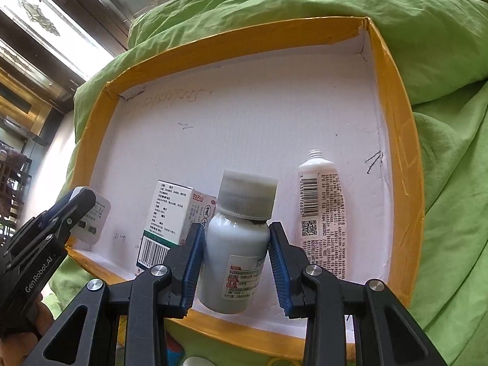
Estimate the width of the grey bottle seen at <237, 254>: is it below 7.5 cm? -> yes
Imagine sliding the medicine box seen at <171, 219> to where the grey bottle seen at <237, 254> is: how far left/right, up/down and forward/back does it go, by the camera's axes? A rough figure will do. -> right: 4 cm; down: 1 cm; back: 4 cm
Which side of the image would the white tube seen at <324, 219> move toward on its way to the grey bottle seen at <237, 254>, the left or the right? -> left
